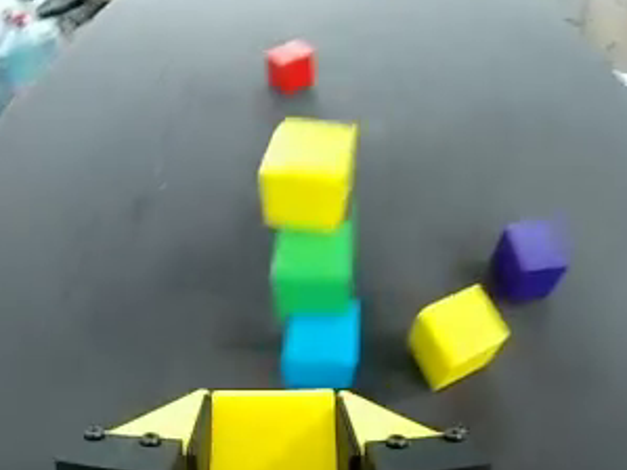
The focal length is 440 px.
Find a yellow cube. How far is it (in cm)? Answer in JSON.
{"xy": [305, 173], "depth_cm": 16.0}
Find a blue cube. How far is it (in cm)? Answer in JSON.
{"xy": [319, 357], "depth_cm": 17.6}
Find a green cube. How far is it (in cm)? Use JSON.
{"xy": [309, 263], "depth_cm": 17.2}
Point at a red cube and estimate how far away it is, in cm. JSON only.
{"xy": [290, 61], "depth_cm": 34.0}
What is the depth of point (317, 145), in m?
0.169
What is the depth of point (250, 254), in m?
0.251
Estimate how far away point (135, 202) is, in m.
0.288
